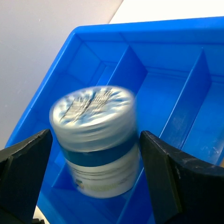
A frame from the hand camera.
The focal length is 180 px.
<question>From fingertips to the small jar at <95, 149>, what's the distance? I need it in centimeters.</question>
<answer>3.3</answer>
